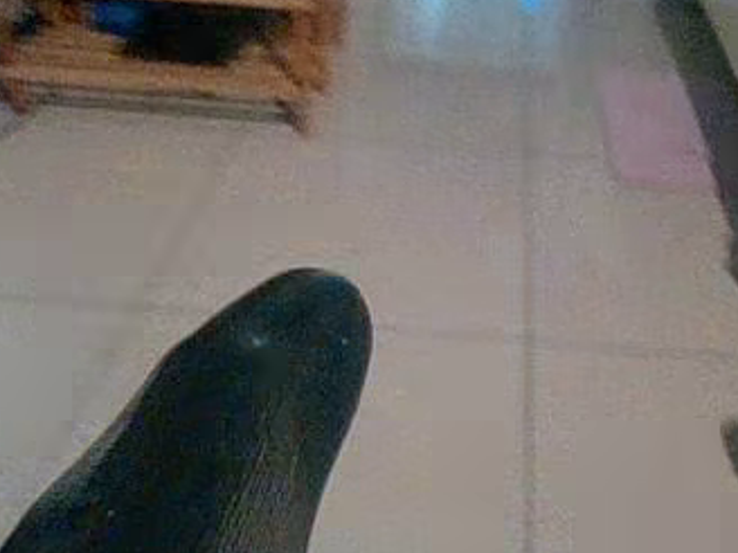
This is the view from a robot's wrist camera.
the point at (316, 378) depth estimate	9.1 centimetres
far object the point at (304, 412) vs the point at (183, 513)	the point at (304, 412)
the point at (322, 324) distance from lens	9.5 centimetres
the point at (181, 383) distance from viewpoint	7.9 centimetres
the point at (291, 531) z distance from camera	8.7 centimetres
